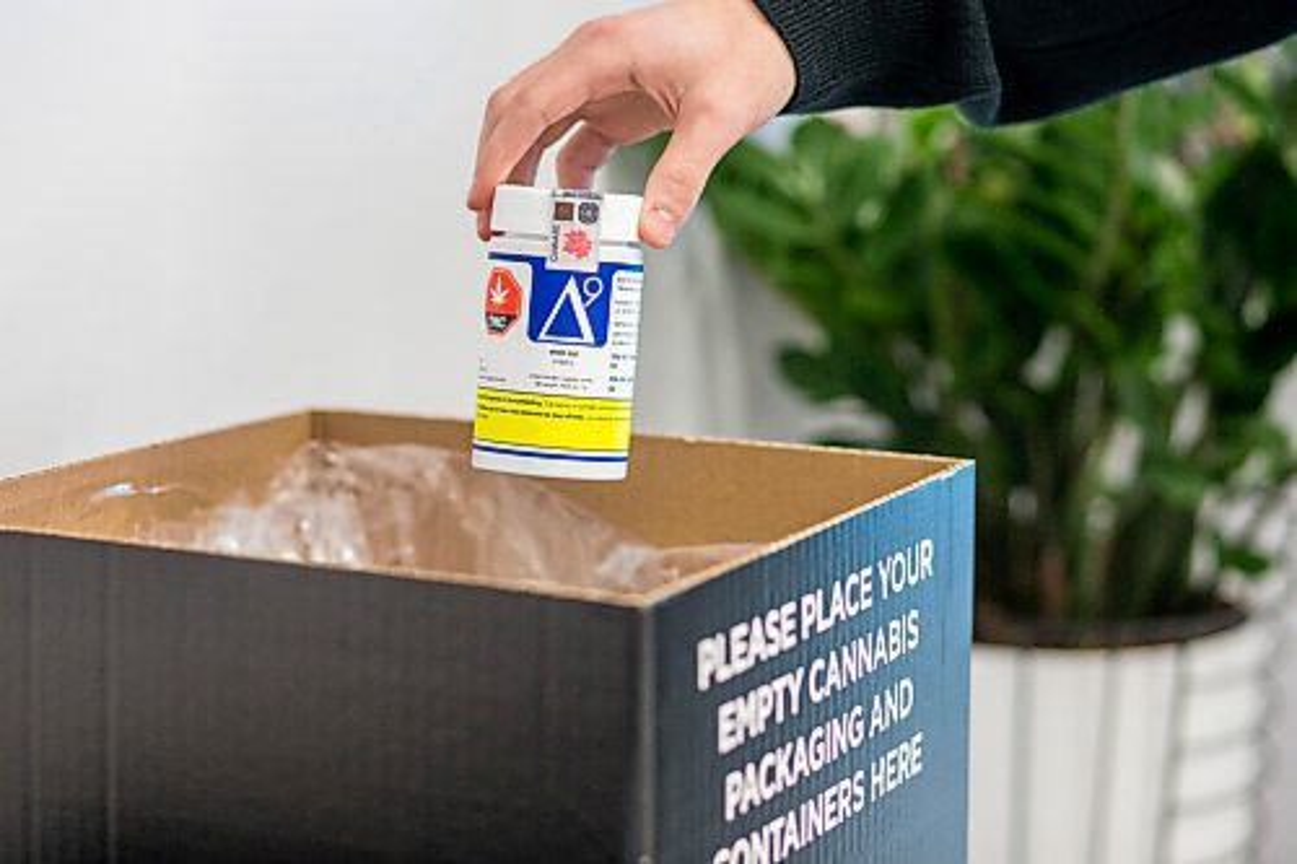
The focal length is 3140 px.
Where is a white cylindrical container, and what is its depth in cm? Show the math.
Position in the image: (559, 333)
Edge pixels: (551, 476), (569, 193)
Size in pixels = sqrt((569 - 551)^2 + (476 - 193)^2) = 284 px
Real size ≈ 8.8 cm
Distance from the camera = focal length * real size / size in pixels = 3140 * 8.8 / 284 = 97.3 cm
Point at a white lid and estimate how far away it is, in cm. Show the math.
Position in the image: (540, 214)
Edge pixels: (491, 208), (639, 219)
Size in pixels = sqrt((639 - 491)^2 + (219 - 208)^2) = 148 px
Real size ≈ 4.6 cm
Distance from the camera = focal length * real size / size in pixels = 3140 * 4.6 / 148 = 97.6 cm
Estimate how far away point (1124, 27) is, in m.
1.179
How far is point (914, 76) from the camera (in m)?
1.126
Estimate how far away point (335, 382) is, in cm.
125.5
